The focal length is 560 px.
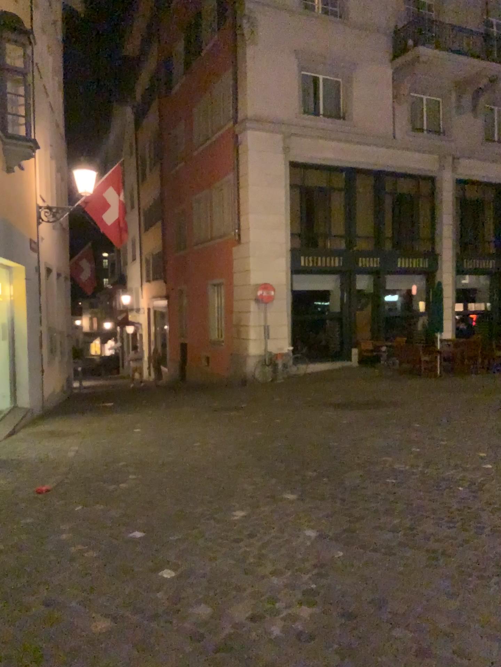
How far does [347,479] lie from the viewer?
16.3 feet

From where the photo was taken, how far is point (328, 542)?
3652 millimetres

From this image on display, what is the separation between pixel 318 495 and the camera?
459 centimetres

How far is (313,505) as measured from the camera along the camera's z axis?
4.35m

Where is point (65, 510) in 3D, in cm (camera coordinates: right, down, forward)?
(-143, 144, 434)

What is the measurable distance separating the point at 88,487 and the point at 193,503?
3.48 feet

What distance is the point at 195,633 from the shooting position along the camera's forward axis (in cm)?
266

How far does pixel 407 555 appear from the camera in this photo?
3.43m

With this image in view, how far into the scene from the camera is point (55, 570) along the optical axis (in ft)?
11.0

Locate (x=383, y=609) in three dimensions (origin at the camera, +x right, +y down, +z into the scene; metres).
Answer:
(0.68, 1.44, 2.83)

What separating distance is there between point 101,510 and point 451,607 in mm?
2635

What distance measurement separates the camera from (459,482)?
4.79 metres

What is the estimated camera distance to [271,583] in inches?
123

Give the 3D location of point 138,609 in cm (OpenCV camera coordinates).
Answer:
(-57, 147, 288)
